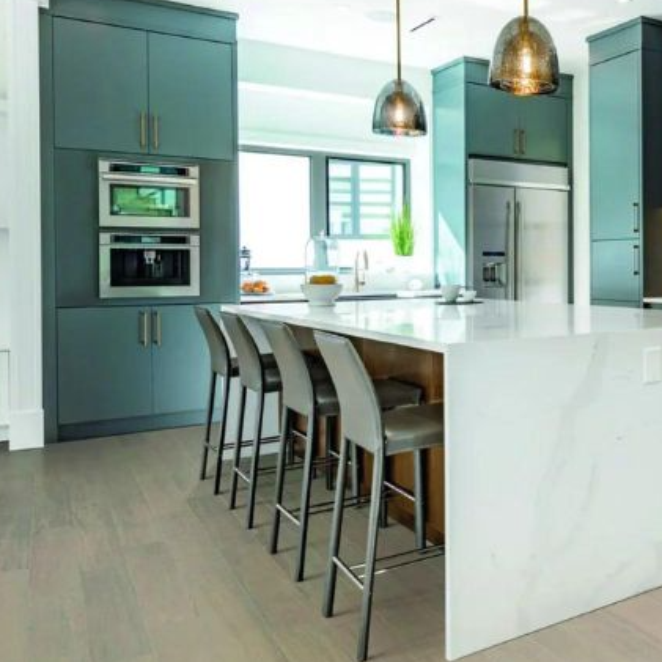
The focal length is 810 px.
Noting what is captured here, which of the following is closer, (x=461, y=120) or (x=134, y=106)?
(x=134, y=106)

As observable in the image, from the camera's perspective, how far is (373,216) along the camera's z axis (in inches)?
283

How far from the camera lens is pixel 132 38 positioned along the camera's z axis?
5.49 m

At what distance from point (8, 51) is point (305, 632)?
4280 millimetres

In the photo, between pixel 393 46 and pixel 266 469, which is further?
pixel 393 46

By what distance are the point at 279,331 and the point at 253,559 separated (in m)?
0.86

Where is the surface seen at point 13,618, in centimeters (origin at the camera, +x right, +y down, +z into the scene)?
(-99, 90, 253)

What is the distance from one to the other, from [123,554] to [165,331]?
8.63 ft

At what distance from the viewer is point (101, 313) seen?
5.39m

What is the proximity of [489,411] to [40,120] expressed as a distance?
4.03 metres

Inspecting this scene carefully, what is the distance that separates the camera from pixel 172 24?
5.60 meters

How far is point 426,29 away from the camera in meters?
5.93

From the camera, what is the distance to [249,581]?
2781 millimetres

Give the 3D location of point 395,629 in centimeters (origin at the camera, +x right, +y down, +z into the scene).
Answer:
(19, 90, 237)

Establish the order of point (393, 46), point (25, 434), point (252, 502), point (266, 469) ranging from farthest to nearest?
point (393, 46) > point (25, 434) > point (266, 469) > point (252, 502)

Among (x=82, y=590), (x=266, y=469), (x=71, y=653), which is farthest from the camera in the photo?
(x=266, y=469)

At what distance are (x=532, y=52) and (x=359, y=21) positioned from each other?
303cm

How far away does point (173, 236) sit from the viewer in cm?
558

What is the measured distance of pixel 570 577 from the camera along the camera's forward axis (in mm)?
2386

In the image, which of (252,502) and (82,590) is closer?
(82,590)

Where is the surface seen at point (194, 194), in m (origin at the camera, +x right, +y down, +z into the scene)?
(-0.91, -0.91, 5.64)

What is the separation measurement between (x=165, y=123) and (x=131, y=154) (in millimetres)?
322

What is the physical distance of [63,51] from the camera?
17.4 feet
